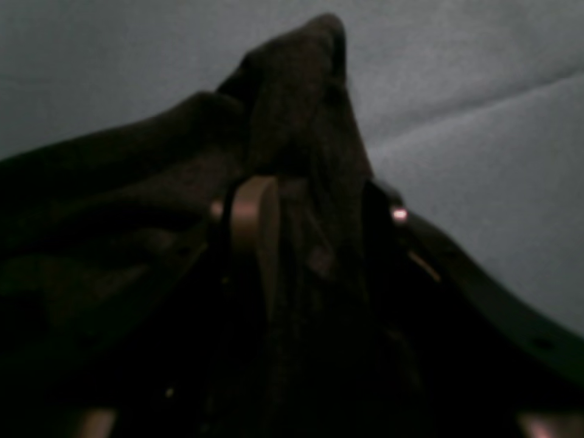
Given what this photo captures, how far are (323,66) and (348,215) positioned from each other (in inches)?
2.38

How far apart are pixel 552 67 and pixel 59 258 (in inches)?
8.71

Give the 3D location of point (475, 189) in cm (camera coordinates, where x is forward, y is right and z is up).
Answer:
(13.7, 7.9, 1.3)

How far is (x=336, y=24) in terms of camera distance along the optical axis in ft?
0.525

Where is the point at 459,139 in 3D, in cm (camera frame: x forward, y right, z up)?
(14.2, 7.5, 3.6)

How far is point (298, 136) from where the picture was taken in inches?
4.83

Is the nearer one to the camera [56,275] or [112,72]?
[56,275]

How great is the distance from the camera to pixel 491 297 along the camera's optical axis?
62mm

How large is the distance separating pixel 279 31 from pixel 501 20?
0.351 feet

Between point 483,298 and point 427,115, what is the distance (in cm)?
10.8

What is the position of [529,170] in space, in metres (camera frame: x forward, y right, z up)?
(0.136, 0.103, 0.021)

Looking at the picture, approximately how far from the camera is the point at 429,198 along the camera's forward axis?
0.451 ft

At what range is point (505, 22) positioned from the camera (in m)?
0.151

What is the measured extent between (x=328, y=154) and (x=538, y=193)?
0.092 meters

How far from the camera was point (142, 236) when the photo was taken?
12.8 centimetres

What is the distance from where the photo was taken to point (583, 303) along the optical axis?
122mm

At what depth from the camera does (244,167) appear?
128 mm

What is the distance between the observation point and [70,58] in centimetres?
17.4

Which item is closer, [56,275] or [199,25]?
[56,275]
